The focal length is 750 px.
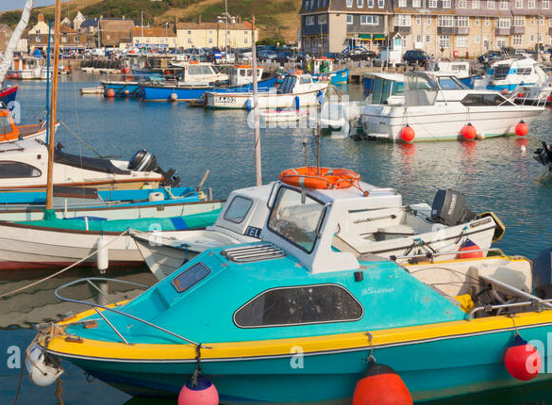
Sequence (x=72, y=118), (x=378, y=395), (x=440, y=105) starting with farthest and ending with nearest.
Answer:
(x=72, y=118) → (x=440, y=105) → (x=378, y=395)

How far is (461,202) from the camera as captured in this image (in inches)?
597

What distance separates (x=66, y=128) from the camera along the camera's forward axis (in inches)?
1862

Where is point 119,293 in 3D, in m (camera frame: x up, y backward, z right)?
(-1.99, -16.87, -3.44)

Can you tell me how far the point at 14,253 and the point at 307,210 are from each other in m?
8.65

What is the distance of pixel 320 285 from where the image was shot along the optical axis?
10450 millimetres

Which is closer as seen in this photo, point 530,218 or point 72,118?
point 530,218

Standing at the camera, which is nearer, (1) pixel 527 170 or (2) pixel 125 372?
(2) pixel 125 372

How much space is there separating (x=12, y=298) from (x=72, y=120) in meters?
41.5

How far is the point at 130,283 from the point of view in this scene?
1409cm

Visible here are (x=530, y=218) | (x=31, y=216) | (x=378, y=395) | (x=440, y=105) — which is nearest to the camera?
(x=378, y=395)

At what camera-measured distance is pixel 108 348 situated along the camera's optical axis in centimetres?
1014

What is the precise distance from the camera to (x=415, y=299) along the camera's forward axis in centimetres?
1078

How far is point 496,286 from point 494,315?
91cm

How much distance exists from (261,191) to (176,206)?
4.95 m

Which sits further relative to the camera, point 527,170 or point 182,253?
point 527,170

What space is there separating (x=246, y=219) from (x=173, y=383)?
4385 mm

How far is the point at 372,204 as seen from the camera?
12.3m

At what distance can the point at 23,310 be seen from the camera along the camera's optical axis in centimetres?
1572

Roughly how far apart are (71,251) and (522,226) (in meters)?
12.5

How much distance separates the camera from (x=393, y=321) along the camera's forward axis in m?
10.6

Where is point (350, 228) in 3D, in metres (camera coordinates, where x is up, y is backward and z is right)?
(-0.40, -11.85, 1.17)

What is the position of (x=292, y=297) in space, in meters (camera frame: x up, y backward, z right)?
(-1.28, -10.37, 0.22)
